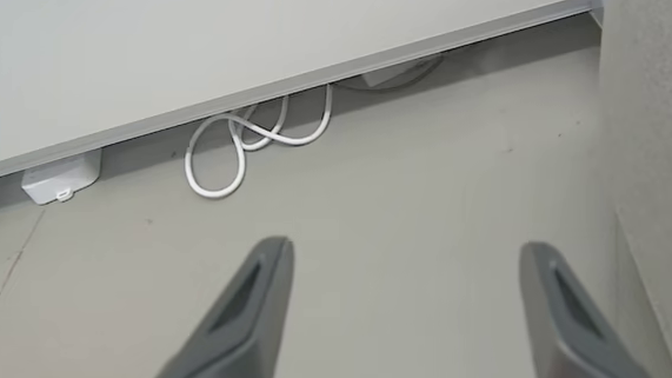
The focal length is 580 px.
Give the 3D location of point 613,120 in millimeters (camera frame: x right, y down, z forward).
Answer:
(162, -41, 323)

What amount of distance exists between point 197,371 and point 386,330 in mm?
434

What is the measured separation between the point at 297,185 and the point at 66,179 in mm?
332

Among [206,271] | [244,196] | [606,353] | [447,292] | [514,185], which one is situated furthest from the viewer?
[244,196]

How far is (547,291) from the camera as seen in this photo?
0.283ft

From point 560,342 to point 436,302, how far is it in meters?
0.43

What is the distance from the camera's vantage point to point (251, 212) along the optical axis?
663mm

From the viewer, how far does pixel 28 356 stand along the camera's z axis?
62.6 centimetres

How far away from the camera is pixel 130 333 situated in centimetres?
59.7

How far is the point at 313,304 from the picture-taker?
0.55 meters

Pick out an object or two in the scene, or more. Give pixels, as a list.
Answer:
- white cable (252, 143)

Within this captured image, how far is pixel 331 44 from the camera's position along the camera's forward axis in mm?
649

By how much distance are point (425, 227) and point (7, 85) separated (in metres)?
0.49

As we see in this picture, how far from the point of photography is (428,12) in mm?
622

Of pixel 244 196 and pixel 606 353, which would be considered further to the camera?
pixel 244 196

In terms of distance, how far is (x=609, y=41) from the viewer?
32.4cm

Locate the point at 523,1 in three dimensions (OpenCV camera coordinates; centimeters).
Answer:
(20.0, -20.1, 61.1)

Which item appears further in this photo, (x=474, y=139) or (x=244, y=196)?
(x=244, y=196)
